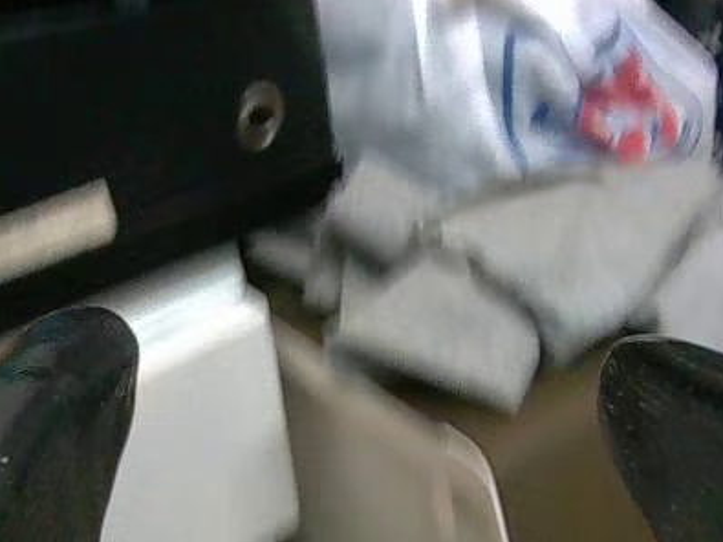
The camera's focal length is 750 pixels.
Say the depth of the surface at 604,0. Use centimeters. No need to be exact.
I'd estimate 50 centimeters.
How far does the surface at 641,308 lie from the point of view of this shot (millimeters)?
Around 372 millimeters.
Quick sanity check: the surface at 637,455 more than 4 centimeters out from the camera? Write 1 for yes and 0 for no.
1
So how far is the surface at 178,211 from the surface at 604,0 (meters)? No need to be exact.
approx 0.31 meters
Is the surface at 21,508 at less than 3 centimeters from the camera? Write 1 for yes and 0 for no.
0
